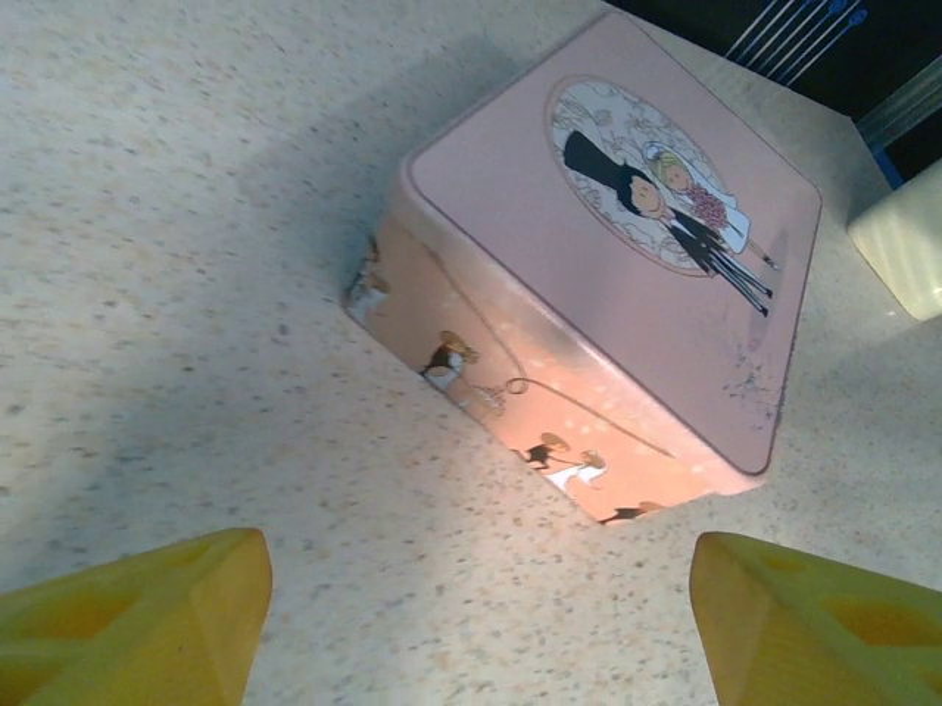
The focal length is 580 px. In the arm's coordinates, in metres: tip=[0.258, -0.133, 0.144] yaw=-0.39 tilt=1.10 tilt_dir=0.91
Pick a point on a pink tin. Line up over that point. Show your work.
Pink tin: pixel (590, 256)
Spot straight below the gripper: (297, 635)
Offset right in the image ≈ 0.071 m
Offset up in the image ≈ 0.129 m
Image right, in the arm's axes = (cos(yaw), sin(yaw)) = (cos(-0.39), sin(-0.39)) = (0.925, -0.380)
Image up, in the arm's axes = (-sin(yaw), cos(yaw)) = (0.380, 0.925)
Move = offset right · image right + offset up · image up = 0.071 · (0.925, -0.380) + 0.129 · (0.380, 0.925) = (0.115, 0.092) m
New position = tip + move = (0.258, -0.133) + (0.115, 0.092) = (0.373, -0.041) m
Distance to move = √(0.115² + 0.092²) = 0.147 m
Lined up before moving (within 0.02 m)? 0.147 ≥ 0.02, so no
